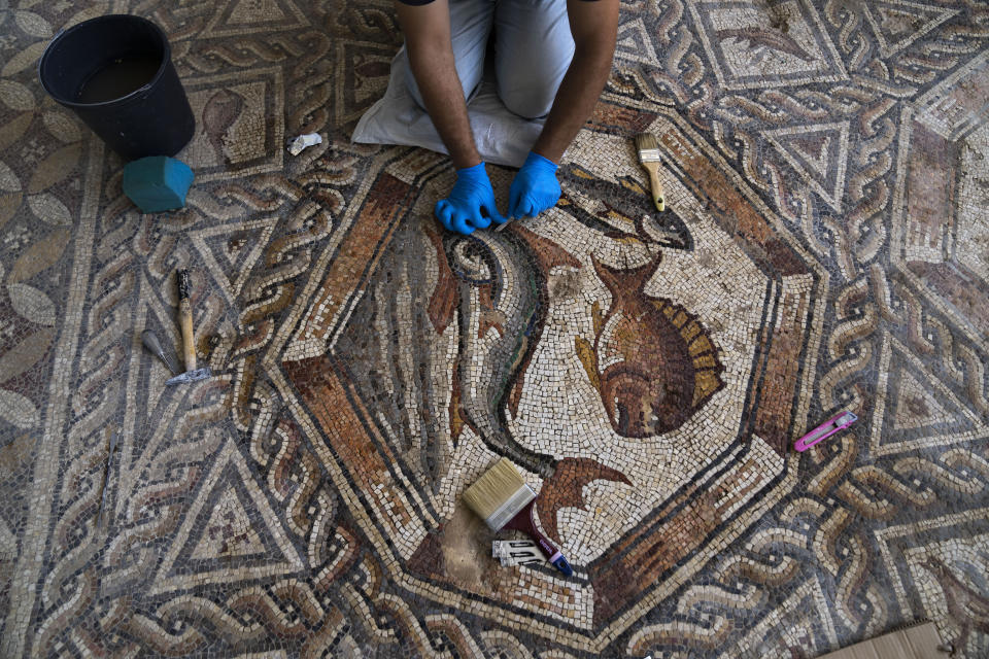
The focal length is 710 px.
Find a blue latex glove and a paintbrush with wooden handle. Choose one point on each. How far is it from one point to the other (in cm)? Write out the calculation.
Blue latex glove: pixel (469, 202), depth: about 145.9 cm
Paintbrush with wooden handle: pixel (651, 165), depth: about 156.3 cm
Difference in the image plane: about 41.0 cm
Depth difference = 156.3 - 145.9 = 10.4 cm
Total distance = sqrt(difference in the image plane^2 + depth difference^2) = sqrt(41.0^2 + 10.4^2) = 42.3 cm
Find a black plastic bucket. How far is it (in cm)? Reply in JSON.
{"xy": [121, 84], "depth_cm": 154.6}
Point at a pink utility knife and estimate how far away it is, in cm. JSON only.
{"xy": [825, 430], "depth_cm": 131.2}
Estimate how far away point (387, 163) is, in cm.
158.2
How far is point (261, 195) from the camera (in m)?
1.538
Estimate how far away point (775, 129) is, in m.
1.640
